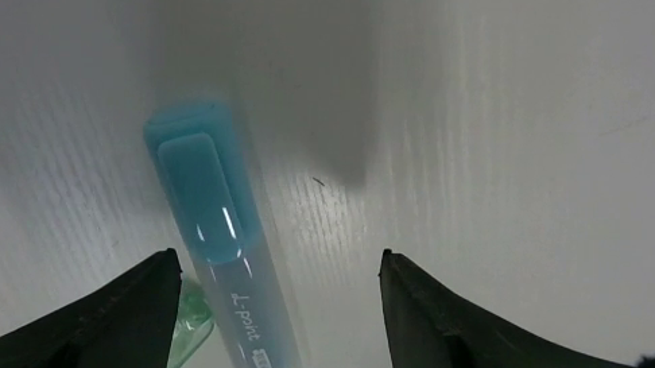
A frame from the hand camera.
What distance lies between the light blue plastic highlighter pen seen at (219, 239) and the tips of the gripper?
0.019 m
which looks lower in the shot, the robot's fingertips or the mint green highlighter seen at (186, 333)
the mint green highlighter seen at (186, 333)
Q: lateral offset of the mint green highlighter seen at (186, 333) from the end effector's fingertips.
0.034 m left
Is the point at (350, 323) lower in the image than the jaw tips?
yes
